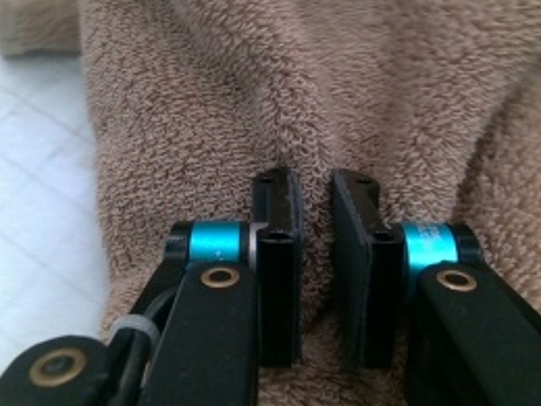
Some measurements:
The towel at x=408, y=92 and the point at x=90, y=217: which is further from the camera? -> Of the towel at x=408, y=92 and the point at x=90, y=217, the one sitting further away is the point at x=90, y=217.
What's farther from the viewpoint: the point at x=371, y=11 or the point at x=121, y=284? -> Given the point at x=371, y=11 and the point at x=121, y=284, the farther one from the lens is the point at x=371, y=11.
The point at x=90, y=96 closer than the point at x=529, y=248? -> no
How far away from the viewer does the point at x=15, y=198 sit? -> The z-distance from the camera to the point at x=15, y=198 is 5.5 inches.
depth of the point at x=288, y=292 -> The depth of the point at x=288, y=292 is 3.2 inches.
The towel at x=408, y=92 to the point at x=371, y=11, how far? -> The vector from the towel at x=408, y=92 to the point at x=371, y=11 has a length of 1.4 inches.
